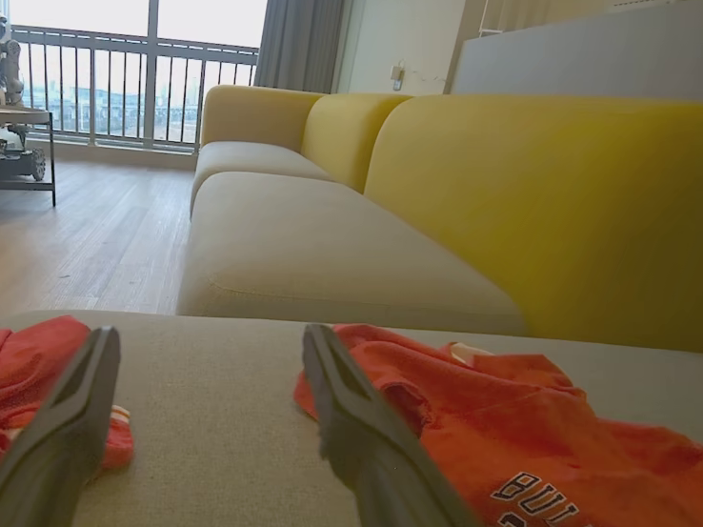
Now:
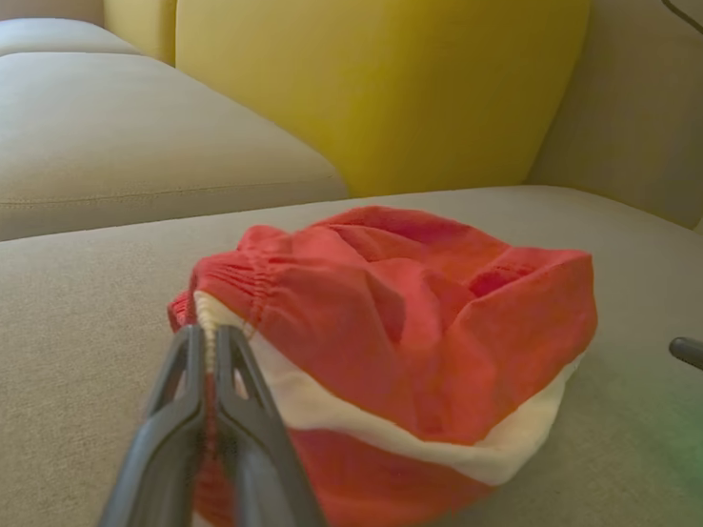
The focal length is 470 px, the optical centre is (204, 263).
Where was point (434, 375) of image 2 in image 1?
[595, 475]
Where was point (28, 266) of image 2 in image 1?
[261, 339]
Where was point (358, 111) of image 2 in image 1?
[551, 260]
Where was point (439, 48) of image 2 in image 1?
[641, 214]
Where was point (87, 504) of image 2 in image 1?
[316, 499]
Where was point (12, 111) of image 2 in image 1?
[232, 219]
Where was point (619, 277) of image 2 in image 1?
out of view
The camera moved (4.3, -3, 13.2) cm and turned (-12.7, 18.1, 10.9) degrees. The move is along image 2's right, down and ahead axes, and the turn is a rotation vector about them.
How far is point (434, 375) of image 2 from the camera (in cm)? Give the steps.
Same point in image 1: (595, 475)
Lens distortion: too large to triangulate
Estimated depth ≈ 21.0 cm
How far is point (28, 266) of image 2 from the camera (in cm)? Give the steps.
Same point in image 1: (261, 339)
Lens distortion: small
Without the rotation = (261, 339) rotated by (12.7, -18.1, -10.9) degrees = (115, 236)
Disparity in x = 115 - 28 = 87 px
Pixels from centre = 115 - 204 = -89 px
Depth = (focal length × move right - pixels from centre × move ahead) / disparity = (470 × 4.3 - (-89) × 13.2) / 87 = (2021 - (-1174.8)) / 87 = 3195.8 / 87 = 36.7 cm
